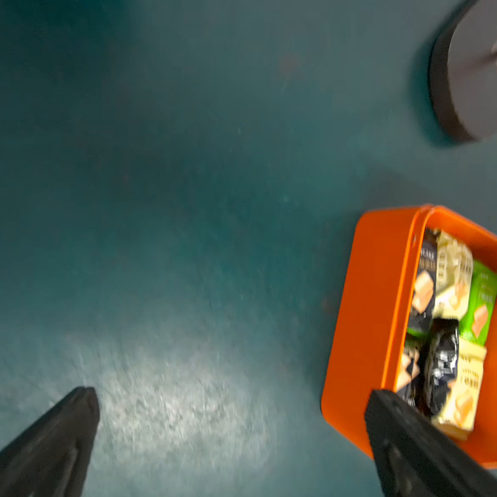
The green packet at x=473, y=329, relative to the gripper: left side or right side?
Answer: right
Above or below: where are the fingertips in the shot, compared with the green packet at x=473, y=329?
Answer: The fingertips appear below the green packet at x=473, y=329 in the shot.
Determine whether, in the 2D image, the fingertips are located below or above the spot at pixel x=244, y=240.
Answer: In the 2D image, the fingertips are below the spot at pixel x=244, y=240.
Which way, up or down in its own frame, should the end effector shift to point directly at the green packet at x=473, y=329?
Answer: Move down.
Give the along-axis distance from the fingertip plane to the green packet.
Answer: Roughly 153 millimeters ahead of the tips.
